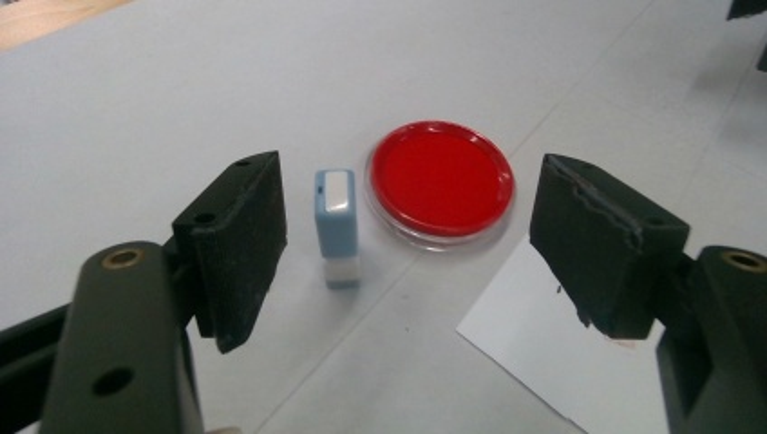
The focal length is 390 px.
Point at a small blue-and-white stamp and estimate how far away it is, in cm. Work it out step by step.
Position in the image: (337, 225)
Edges: (317, 230), (357, 227)
Size in pixels = √((357 - 317)² + (230 - 227)²) = 40 px
True size ≈ 1.5 cm
Distance = focal length · true size / size in pixels = 390 · 1.5 / 40 = 14.6 cm
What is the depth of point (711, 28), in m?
0.34
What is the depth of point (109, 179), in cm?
20.5
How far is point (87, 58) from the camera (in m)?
0.26
